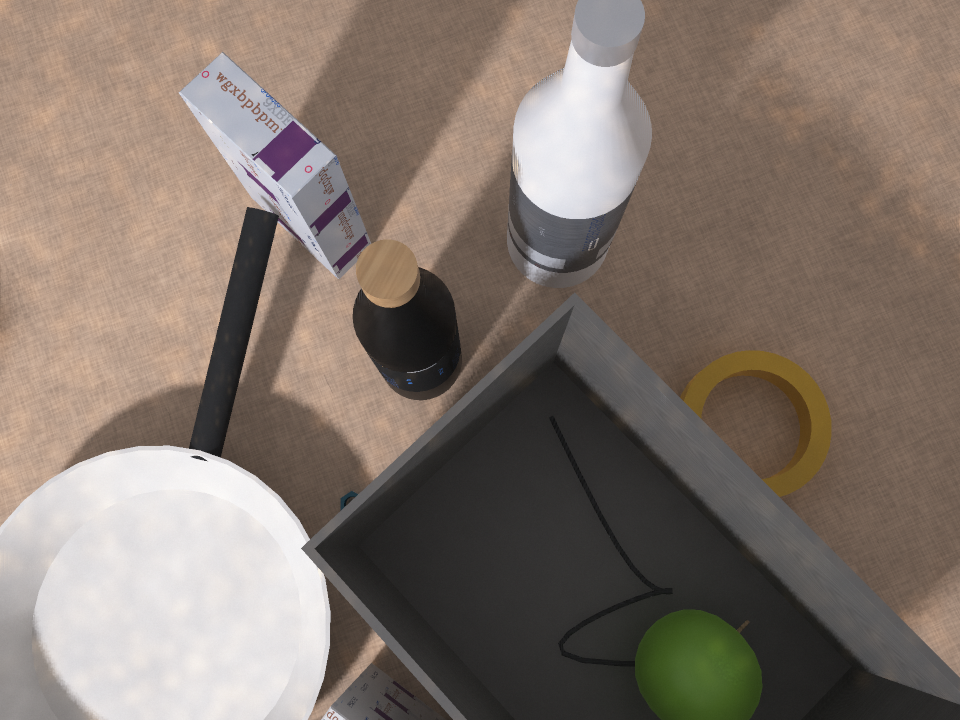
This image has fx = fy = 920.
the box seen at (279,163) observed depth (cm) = 52
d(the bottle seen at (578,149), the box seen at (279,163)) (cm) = 17
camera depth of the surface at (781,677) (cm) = 63
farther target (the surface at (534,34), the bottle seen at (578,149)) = surface at (534,34)
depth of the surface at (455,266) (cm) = 69
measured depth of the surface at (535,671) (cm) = 63
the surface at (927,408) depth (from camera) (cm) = 66
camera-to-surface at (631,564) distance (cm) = 64
